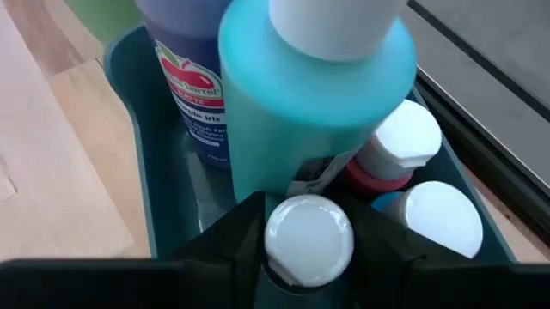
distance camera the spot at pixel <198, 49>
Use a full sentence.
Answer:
The distance from the camera to the spot at pixel <198, 49> is 9.0 cm.
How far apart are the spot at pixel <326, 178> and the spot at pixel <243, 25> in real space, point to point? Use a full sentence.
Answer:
The spot at pixel <243, 25> lies at a distance from the spot at pixel <326, 178> of about 5.4 cm.
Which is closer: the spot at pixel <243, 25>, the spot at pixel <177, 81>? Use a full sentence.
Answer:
Of the spot at pixel <177, 81> and the spot at pixel <243, 25>, the one nearer the lens is the spot at pixel <243, 25>.
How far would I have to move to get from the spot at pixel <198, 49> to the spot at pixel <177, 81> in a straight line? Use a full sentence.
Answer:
The distance from the spot at pixel <198, 49> to the spot at pixel <177, 81> is 2.5 cm.
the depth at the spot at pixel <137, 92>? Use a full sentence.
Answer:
In this image, the depth of the spot at pixel <137, 92> is roughly 14.8 cm.
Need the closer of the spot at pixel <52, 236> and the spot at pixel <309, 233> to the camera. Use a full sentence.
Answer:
In the depth comparison of the spot at pixel <52, 236> and the spot at pixel <309, 233>, the closer one is the spot at pixel <309, 233>.
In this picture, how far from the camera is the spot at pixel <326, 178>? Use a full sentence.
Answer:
Measured from the camera, the spot at pixel <326, 178> is 9.4 cm away.
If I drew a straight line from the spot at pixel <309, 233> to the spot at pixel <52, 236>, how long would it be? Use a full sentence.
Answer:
Measured point to point, the spot at pixel <309, 233> and the spot at pixel <52, 236> are 17.2 cm apart.
